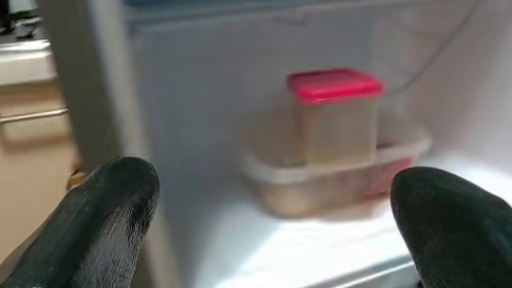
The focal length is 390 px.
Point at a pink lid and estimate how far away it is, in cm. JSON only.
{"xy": [313, 87], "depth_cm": 30.5}
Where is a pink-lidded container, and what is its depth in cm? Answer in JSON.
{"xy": [337, 100], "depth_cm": 29.6}
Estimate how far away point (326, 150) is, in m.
0.321
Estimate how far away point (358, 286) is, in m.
0.294
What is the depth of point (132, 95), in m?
0.199
